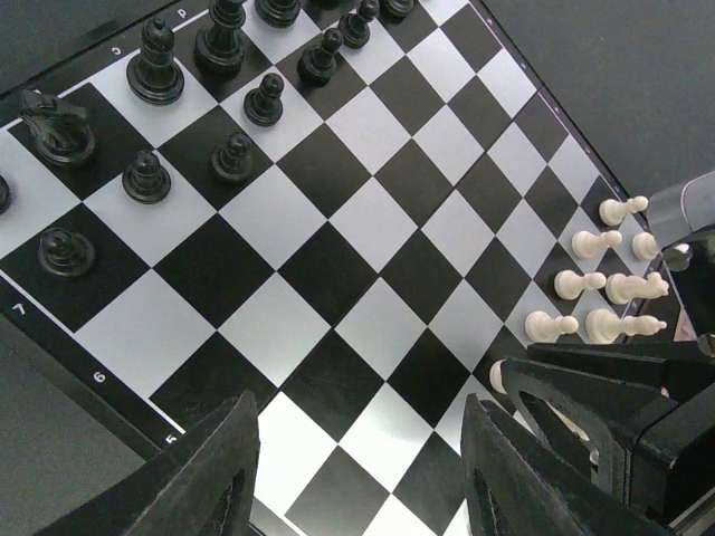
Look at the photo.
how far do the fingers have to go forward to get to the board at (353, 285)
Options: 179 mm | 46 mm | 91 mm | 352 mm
91 mm
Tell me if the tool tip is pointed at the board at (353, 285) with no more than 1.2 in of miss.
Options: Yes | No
Yes
